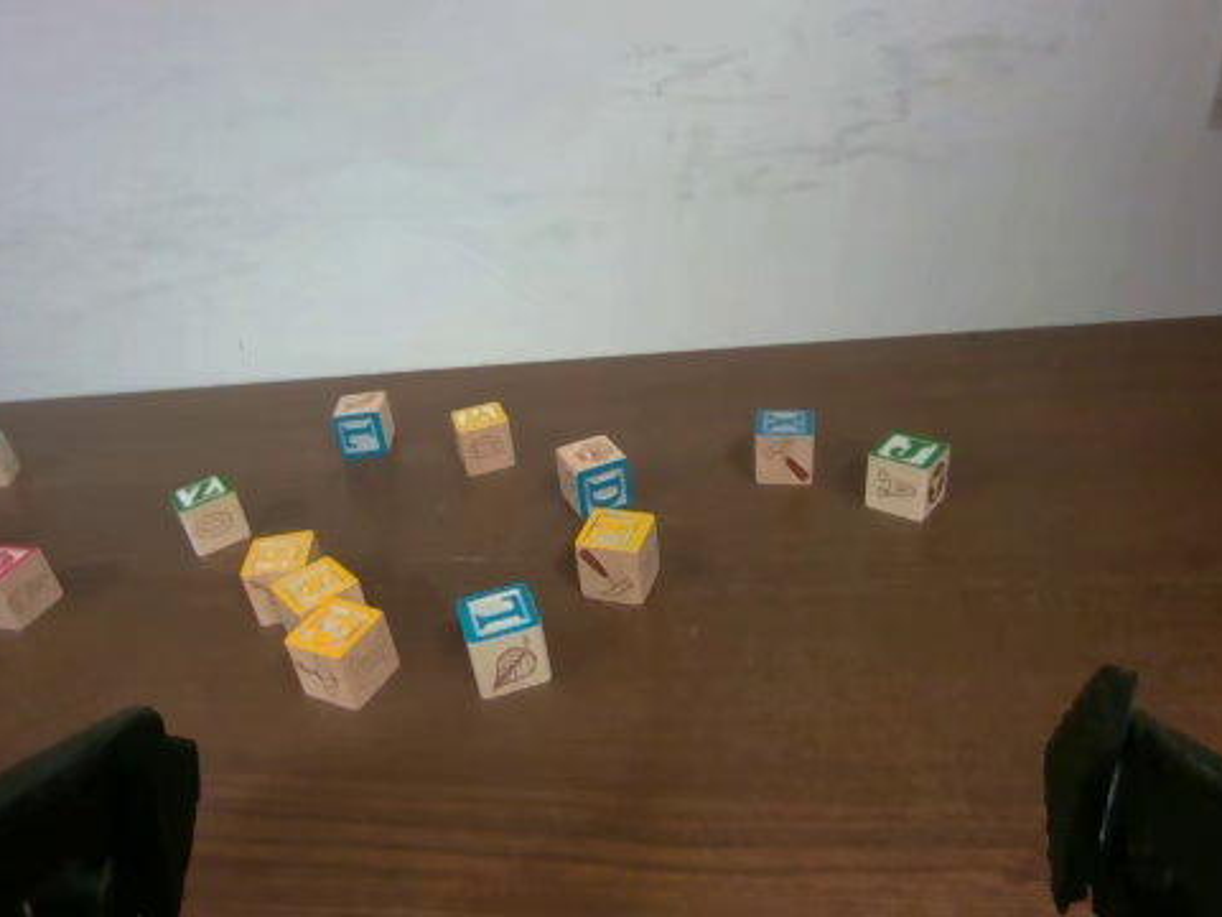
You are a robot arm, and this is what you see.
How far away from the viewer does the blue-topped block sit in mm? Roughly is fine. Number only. 332
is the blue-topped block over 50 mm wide no
